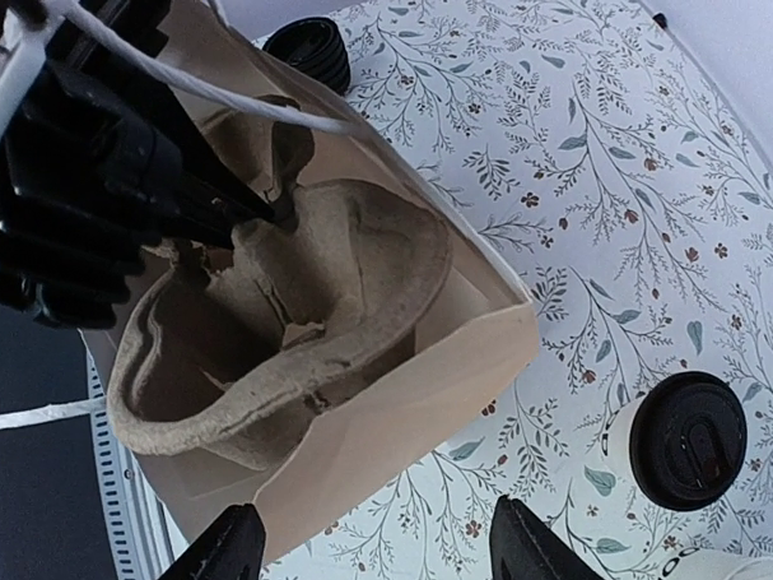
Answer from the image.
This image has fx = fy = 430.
Operator: An arm moving in from the image's right side grabs the first object it reaches horizontally. Which is it, the black plastic lid at (x=689, y=430) or the brown cardboard cup carrier at (x=284, y=370)?
Robot: the black plastic lid
Operator: A time-of-flight sensor at the camera times light round trips. Which gives the longer round trip: the brown cardboard cup carrier at (x=284, y=370) or the black plastic lid at (x=689, y=430)?
Robot: the black plastic lid
Operator: If you moved straight from the lens to each object at the same pace, which trip, to the brown cardboard cup carrier at (x=284, y=370) or the black plastic lid at (x=689, y=430), would be slower?
Robot: the black plastic lid
Operator: Looking from the camera, where would a wedge on the brown cardboard cup carrier at (x=284, y=370) stop it from drifting sideways into the black plastic lid at (x=689, y=430), right or left?
Robot: right
